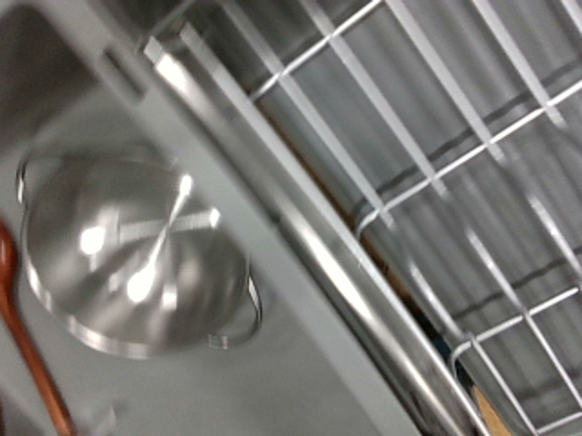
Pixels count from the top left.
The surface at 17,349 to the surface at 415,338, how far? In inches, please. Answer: About 11.0 in.
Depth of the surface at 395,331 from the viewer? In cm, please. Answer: I'd say 23.4 cm.
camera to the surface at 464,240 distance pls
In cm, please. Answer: 30.4 cm from the camera.
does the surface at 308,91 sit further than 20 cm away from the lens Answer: Yes
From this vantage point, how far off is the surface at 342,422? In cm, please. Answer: I'd say 37.8 cm.
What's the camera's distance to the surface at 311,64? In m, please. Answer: Estimated at 0.274 m.
